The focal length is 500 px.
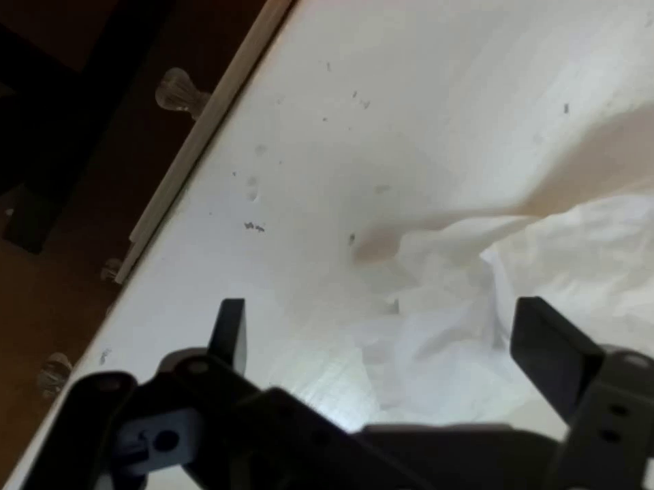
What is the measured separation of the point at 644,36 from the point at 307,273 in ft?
0.48

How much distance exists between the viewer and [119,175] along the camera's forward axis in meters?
1.03

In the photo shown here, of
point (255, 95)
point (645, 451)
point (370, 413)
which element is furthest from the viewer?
point (370, 413)

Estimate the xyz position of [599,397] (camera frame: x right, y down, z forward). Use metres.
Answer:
(0.052, 0.029, 0.099)

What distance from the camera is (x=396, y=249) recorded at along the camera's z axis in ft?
0.67

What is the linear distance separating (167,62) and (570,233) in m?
0.93

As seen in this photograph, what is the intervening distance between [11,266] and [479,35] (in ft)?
3.86

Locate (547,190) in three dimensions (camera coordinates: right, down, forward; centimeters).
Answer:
(8.6, -2.1, 20.3)

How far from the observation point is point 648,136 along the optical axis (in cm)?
19.9

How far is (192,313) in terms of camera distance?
0.20 meters

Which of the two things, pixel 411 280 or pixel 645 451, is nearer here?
pixel 645 451

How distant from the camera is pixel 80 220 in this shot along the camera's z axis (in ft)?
3.46

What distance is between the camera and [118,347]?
204mm

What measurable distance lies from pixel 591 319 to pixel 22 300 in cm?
120.4

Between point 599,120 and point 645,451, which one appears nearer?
point 645,451

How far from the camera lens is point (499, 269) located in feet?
0.69

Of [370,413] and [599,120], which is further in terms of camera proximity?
[370,413]

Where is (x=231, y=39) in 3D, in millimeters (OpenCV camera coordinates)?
(-187, -403, 972)

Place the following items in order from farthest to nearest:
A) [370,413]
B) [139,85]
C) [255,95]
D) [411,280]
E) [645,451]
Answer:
[139,85] → [370,413] → [411,280] → [255,95] → [645,451]

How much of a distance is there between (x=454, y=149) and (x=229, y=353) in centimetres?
11.7

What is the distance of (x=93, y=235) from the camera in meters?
1.07

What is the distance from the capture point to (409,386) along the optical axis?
227 mm

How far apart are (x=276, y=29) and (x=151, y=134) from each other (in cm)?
91.6
